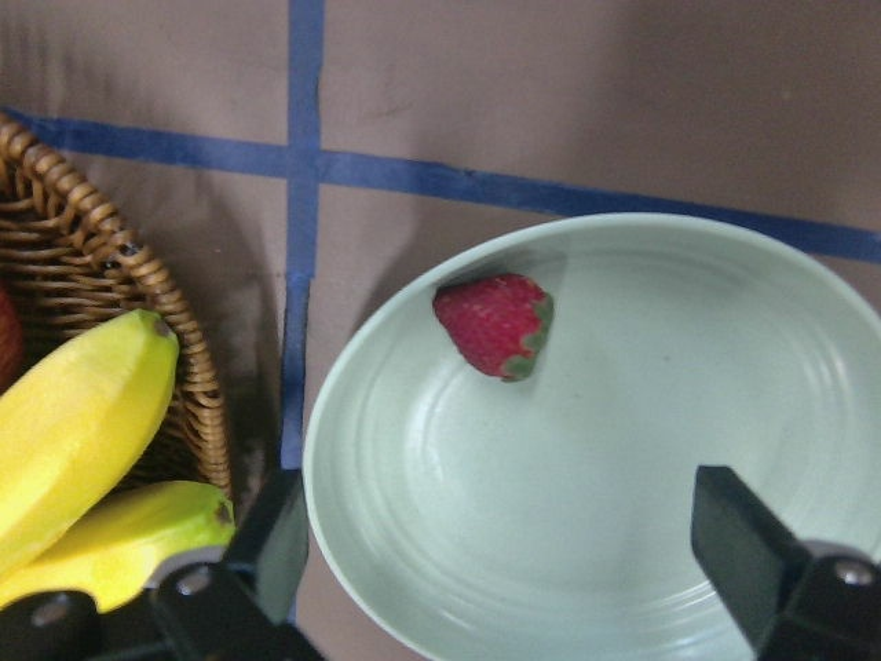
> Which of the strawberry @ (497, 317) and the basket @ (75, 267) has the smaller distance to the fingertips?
the strawberry
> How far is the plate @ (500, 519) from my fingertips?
9.0 cm
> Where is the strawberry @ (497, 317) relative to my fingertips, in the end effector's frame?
right 0.1 cm, then up 3.6 cm, then forward 3.0 cm
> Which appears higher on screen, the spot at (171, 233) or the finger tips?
the spot at (171, 233)
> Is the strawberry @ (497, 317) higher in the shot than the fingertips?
yes
